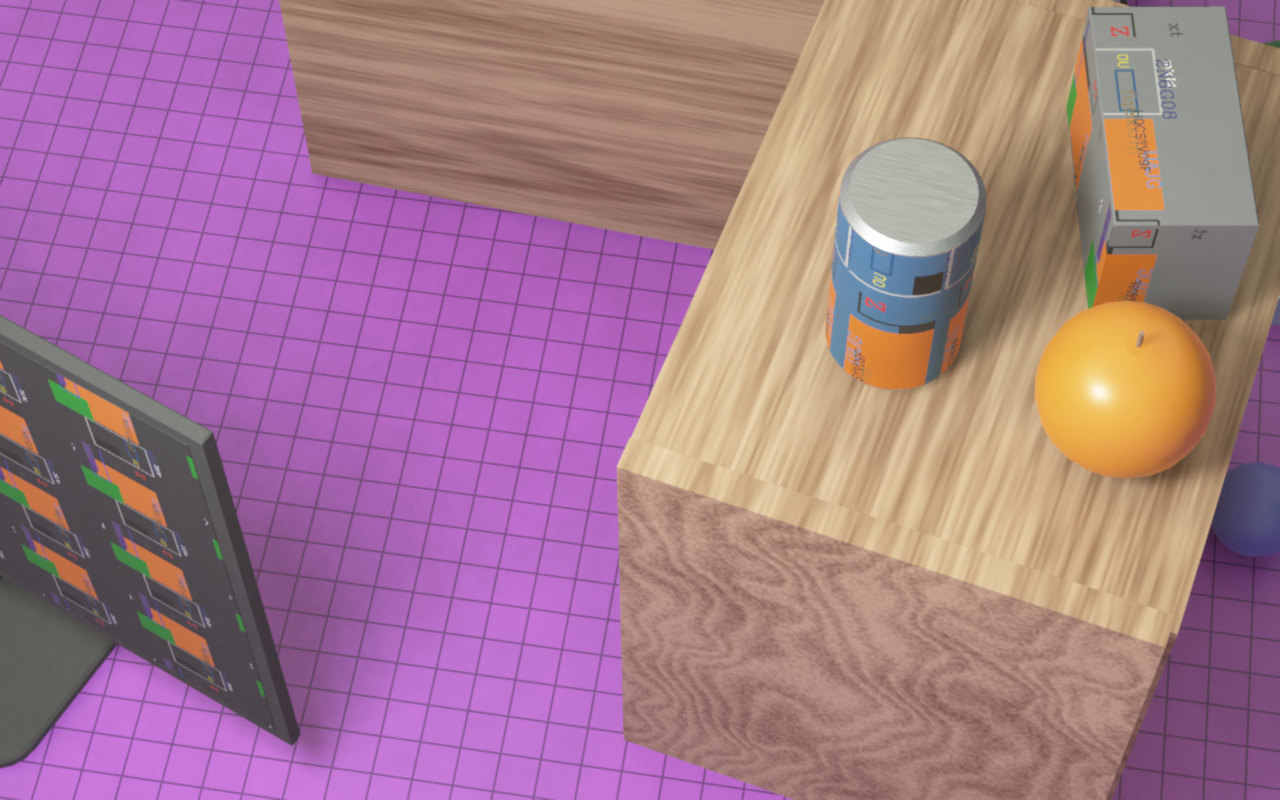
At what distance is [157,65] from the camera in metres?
1.75

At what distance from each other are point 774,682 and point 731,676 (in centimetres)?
2.6

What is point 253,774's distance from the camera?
1.47 meters

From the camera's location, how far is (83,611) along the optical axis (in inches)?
55.65

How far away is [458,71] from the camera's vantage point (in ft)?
5.12

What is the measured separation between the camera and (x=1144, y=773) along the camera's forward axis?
4.829 ft

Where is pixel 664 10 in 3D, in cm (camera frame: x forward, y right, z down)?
(146.8, 1.4, -22.4)

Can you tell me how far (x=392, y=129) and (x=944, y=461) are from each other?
55.3cm

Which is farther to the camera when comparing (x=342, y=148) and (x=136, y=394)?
(x=342, y=148)

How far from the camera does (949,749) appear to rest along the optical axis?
52.50 inches

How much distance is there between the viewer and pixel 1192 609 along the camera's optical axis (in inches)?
60.10

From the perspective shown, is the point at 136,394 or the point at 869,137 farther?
the point at 869,137

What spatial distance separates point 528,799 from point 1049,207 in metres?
0.46

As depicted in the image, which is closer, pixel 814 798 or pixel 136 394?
pixel 136 394

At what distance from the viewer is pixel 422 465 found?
1.58 metres

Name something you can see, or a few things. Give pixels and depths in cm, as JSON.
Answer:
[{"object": "box", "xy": [1161, 160], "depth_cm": 120.3}, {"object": "ball", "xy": [1249, 510], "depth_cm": 150.3}]

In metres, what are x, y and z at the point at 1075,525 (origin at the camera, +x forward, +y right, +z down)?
(1.195, 0.204, 0.059)

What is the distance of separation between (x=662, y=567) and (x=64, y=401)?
309 mm
